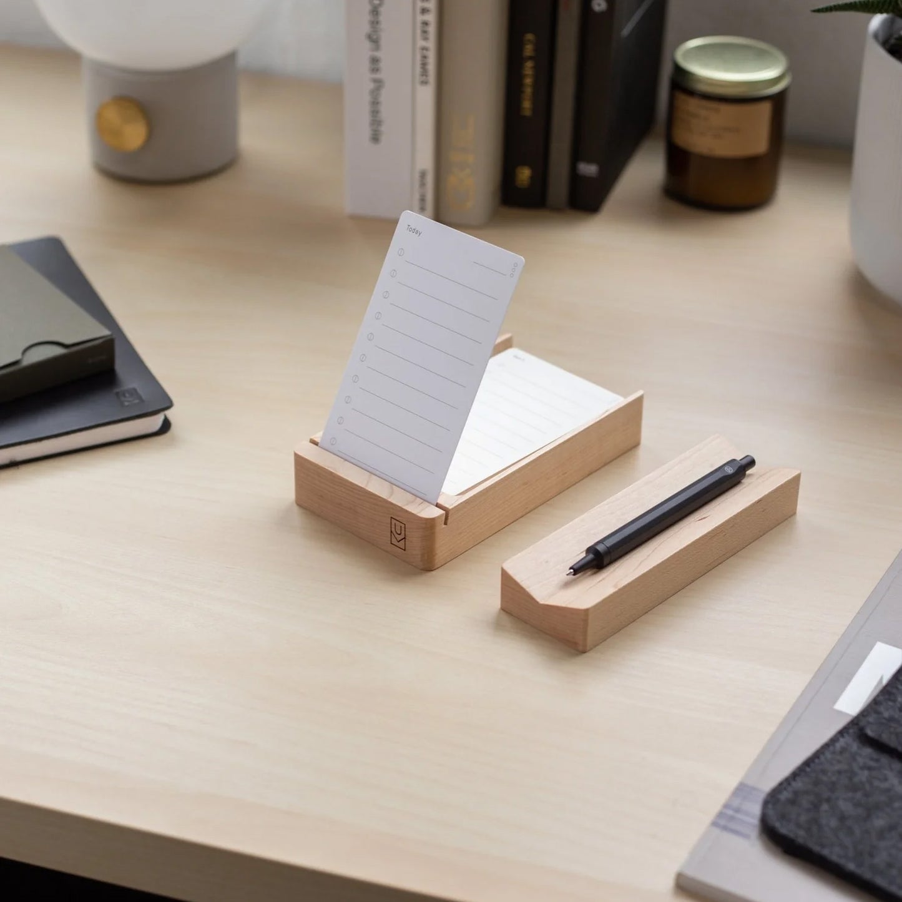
Question: How wide does the black pen measure?
Answer: 0.01 m.

Question: Across, is the amber glass candle jar at <726, 123> bigger than 0.14 m?
A. Yes
B. No
Answer: B

Question: What would the lined notepad at <421, 356> measure tip to tip?
A. 0.08 m
B. 0.12 m
C. 0.17 m
D. 0.24 m
Answer: B

Question: Give your best guess for how wide the lined notepad at <421, 356> is.
A. 0.12 m
B. 0.06 m
Answer: B

